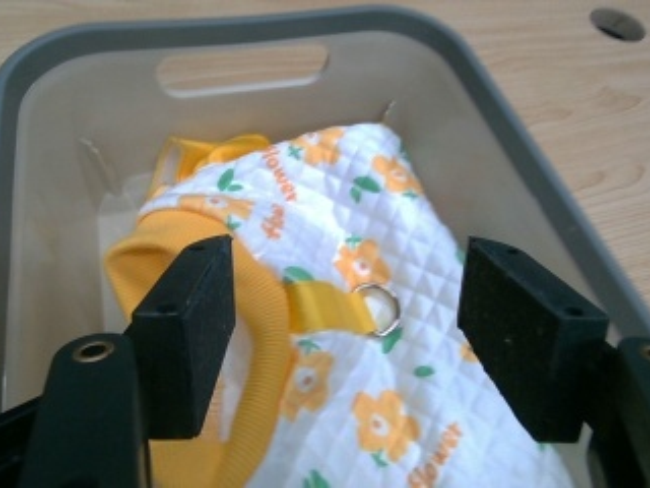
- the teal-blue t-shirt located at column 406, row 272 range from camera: no teal-blue t-shirt visible
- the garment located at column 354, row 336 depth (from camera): 0.179 meters
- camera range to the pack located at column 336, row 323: no pack in view
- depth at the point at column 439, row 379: 0.179 meters
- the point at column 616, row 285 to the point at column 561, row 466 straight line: 0.077 meters
